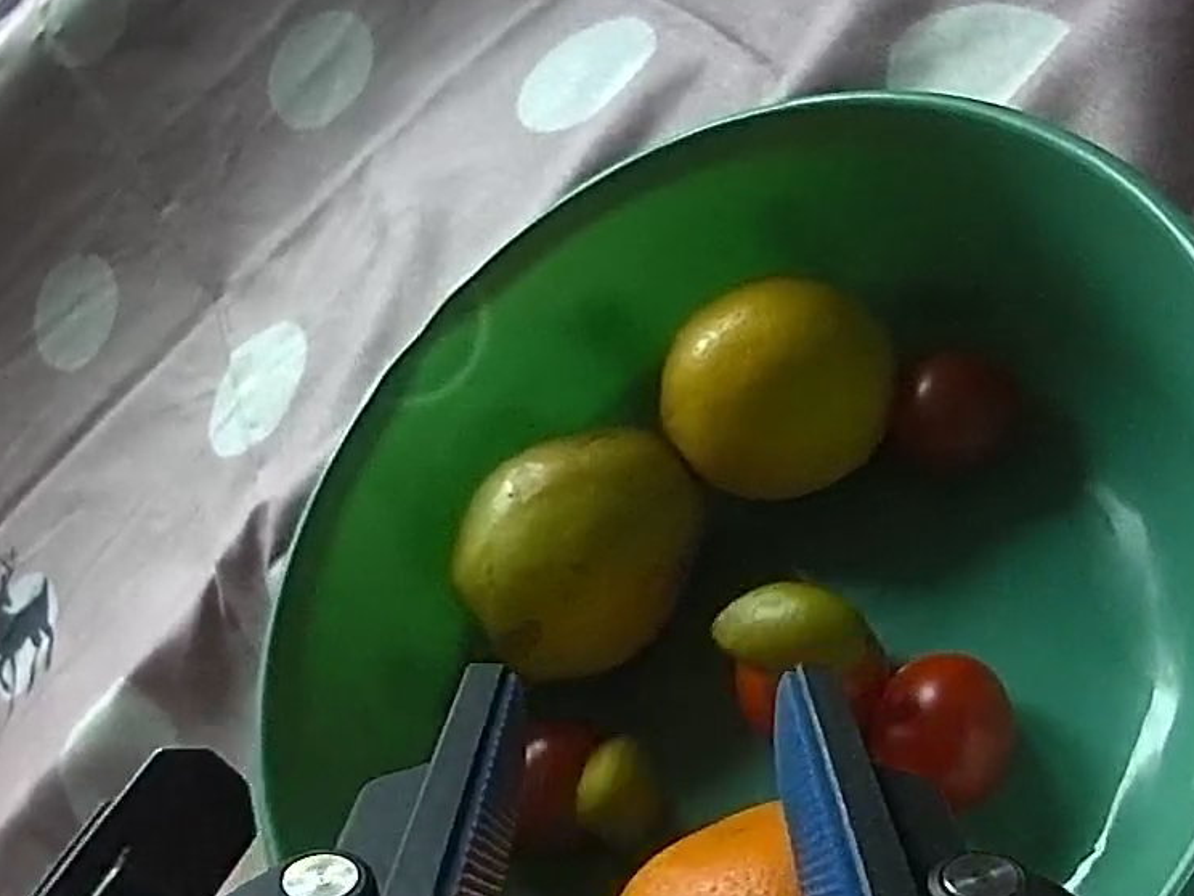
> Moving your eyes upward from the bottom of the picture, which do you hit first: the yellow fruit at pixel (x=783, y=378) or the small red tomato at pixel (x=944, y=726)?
the small red tomato
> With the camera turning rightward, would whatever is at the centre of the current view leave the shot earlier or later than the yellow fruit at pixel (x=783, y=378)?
earlier
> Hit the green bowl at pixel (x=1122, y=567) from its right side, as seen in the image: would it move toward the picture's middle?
yes
